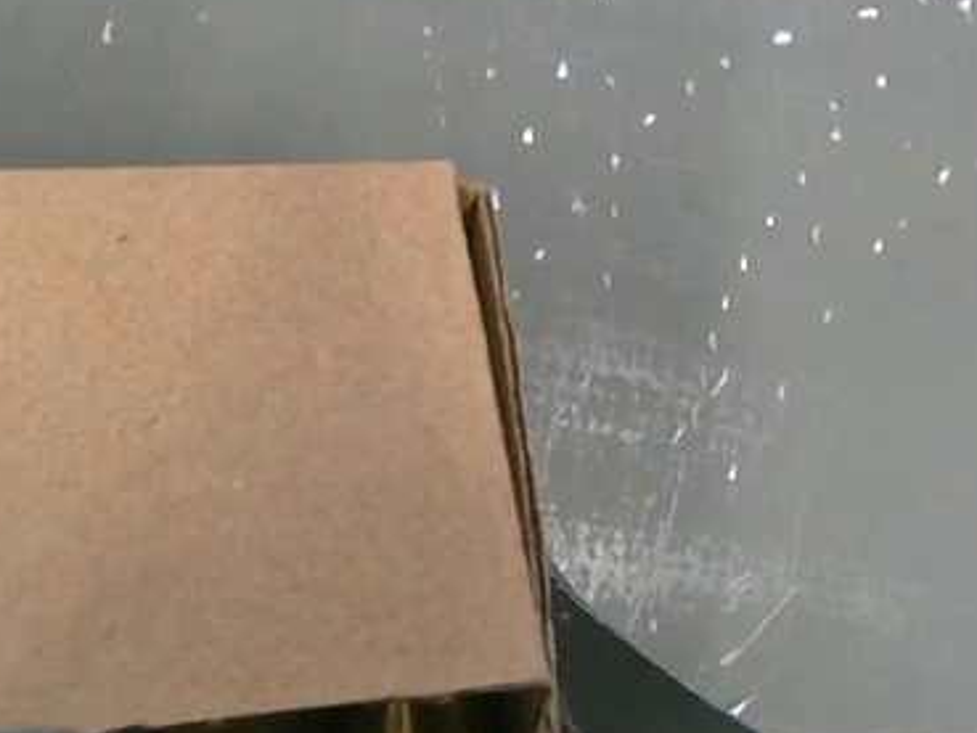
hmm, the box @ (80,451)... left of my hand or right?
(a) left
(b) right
a
